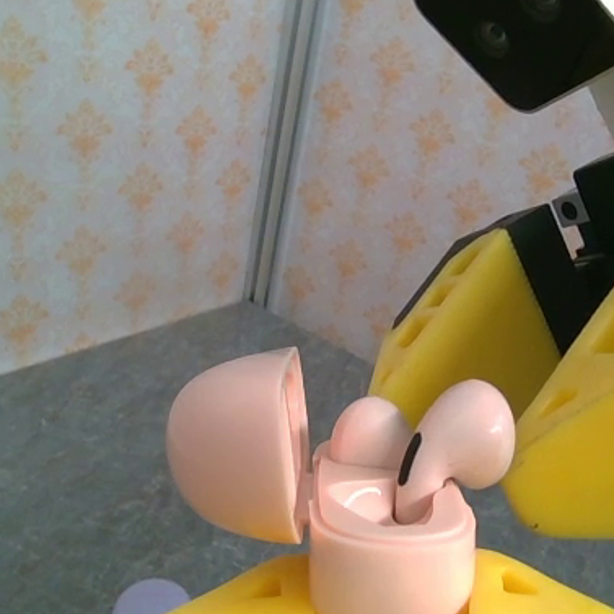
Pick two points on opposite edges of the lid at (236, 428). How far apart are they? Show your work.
Real size ~ 2.3 cm
Opposite edges: (231, 362), (245, 534)
Apparent size = sqrt((245 - 231)**2 + (534 - 362)**2) = 173 px
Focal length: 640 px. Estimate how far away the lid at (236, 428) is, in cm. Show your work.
Depth = focal length * real size / apparent size = 640 * 2.3 / 173 = 8.5 cm
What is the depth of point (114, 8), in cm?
58.5
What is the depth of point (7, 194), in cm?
57.5
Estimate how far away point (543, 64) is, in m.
0.135
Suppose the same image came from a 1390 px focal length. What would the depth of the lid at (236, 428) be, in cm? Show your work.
Depth = focal length * real size / apparent size = 1390 * 2.3 / 173 = 18.5 cm
